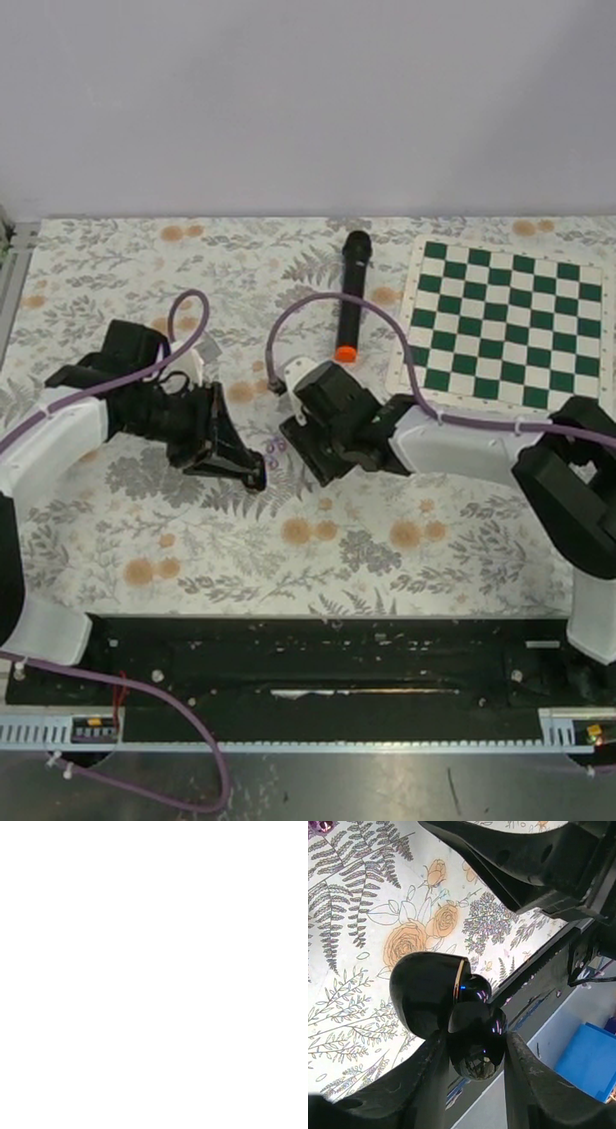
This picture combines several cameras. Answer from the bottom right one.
As far as I can tell, the glossy black charging case at pixel [431, 991] is one hundred thirty millimetres from the camera.
Taking depth into account, the glossy black charging case at pixel [431, 991] and the spot at pixel [395, 1031] are one hundred sixty-five millimetres apart.
Of the spot at pixel [428, 985] and the spot at pixel [447, 1111], the one sitting further away is the spot at pixel [447, 1111].
From the viewpoint, the spot at pixel [481, 1122] is farther than the spot at pixel [395, 1031] by approximately two hundred fifteen millimetres.
In this image, the depth of the spot at pixel [408, 930] is roughly two hundred fifty-four millimetres.
Of the spot at pixel [565, 1091] and the spot at pixel [521, 926], the more remote from the camera is the spot at pixel [521, 926].
